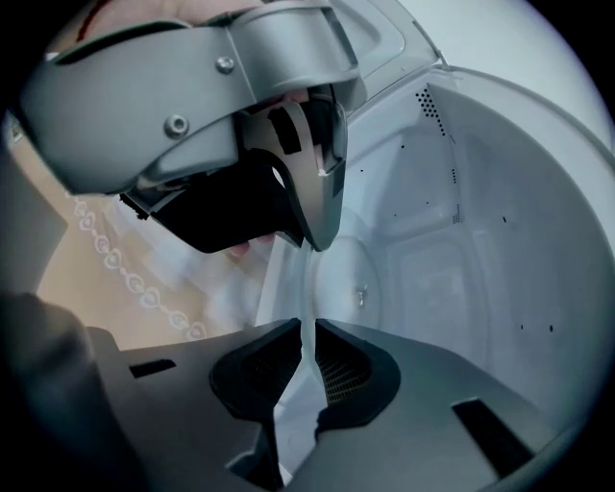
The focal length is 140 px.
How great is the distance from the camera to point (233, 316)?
0.405 ft

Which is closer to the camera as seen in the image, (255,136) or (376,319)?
(255,136)

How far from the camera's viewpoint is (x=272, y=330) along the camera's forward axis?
0.07m

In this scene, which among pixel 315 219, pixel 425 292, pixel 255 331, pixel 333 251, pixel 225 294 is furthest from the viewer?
pixel 425 292

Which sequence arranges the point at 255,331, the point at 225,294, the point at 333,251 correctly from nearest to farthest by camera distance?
the point at 255,331
the point at 225,294
the point at 333,251

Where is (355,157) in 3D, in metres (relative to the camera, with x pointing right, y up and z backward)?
(0.056, 0.111, -0.155)

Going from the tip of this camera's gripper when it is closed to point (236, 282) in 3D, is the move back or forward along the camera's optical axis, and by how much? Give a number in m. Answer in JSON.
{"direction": "forward", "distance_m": 0.029}

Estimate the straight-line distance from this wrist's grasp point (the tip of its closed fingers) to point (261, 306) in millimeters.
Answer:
39

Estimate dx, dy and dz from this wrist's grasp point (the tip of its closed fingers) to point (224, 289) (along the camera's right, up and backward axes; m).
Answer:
(-0.074, 0.013, -0.020)

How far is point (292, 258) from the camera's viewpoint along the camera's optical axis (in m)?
0.14

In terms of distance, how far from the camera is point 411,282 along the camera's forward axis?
25.3 cm

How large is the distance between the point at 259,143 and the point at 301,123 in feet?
0.09

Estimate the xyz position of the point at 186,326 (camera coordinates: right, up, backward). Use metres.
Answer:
(-0.106, -0.068, -0.095)

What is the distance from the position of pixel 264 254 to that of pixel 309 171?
0.11 m

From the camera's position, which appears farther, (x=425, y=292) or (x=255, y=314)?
(x=425, y=292)

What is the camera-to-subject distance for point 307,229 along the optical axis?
0.11 m

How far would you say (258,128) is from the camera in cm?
6.4

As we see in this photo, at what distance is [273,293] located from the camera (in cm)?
11.9

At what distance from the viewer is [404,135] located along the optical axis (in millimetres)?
117

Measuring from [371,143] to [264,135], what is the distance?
0.13 m

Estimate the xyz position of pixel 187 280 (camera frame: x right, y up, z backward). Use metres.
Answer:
(-0.109, -0.029, -0.107)

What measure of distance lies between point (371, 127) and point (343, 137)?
0.08 meters

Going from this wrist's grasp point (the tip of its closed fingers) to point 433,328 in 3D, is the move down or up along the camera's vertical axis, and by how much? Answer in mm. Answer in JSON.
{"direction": "down", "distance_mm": 85}

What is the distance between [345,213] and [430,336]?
0.26 meters

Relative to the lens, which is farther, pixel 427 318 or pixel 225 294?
pixel 427 318

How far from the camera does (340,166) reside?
9.0 cm

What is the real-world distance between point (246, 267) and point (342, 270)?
0.12 metres
